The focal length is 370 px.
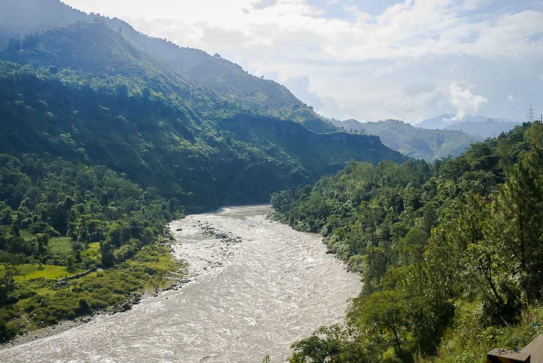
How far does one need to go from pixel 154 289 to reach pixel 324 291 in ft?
80.3

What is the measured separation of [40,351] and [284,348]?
23990mm

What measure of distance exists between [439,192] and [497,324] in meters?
58.5

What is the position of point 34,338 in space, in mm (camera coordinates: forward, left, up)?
(39898, 24798, -16472)

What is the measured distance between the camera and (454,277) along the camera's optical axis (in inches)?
927

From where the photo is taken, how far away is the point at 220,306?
46033 millimetres

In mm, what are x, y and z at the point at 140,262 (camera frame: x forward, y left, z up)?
(65613, 22605, -14113)

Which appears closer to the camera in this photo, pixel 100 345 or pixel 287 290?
pixel 100 345

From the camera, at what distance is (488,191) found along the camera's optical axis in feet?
198

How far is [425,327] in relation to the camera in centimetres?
2328

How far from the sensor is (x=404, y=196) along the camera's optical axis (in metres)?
78.7

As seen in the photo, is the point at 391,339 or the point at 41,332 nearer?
the point at 391,339

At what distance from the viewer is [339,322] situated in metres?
37.4

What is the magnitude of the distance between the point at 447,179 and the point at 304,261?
36.2m

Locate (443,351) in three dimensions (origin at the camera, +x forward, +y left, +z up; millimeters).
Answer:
(18497, -8550, -8433)

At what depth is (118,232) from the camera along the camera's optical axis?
75942 millimetres

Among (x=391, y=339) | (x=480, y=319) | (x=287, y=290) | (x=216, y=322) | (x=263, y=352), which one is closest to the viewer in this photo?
(x=480, y=319)

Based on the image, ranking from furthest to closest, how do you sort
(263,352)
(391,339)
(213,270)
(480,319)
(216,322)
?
(213,270)
(216,322)
(263,352)
(391,339)
(480,319)

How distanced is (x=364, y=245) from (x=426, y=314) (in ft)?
128

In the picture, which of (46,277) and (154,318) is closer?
(154,318)

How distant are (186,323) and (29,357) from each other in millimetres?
14701

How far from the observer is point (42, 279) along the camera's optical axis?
5316 centimetres

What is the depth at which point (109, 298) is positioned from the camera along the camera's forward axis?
49304 millimetres
